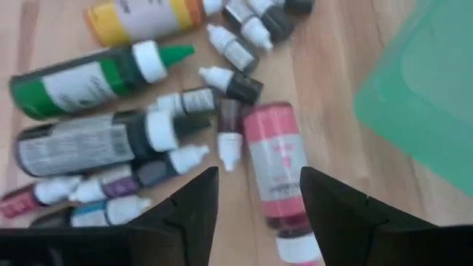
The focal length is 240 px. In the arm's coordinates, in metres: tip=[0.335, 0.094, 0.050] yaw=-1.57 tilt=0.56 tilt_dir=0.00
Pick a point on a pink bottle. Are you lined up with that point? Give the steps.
Pink bottle: pixel (275, 166)
Where the gripper would land: (253, 177)
Offset right in the picture ≈ 0.012 m
Offset up in the picture ≈ 0.006 m
Picture right, in the arm's axes = (cos(yaw), sin(yaw)) = (cos(-1.57), sin(-1.57)) = (0.001, -1.000)
Picture up, in the arm's axes = (-sin(yaw), cos(yaw)) = (1.000, 0.001)
Move = offset right × picture right + offset up × picture up = 0.012 × (0.001, -1.000) + 0.006 × (1.000, 0.001) = (0.006, -0.012) m
Target = tip + move = (0.335, 0.094) + (0.006, -0.012) = (0.341, 0.082) m
Distance to move = √(0.006² + (-0.012)²) = 0.013 m
Lined up (within 0.02 m)? 0.013 < 0.02, so yes
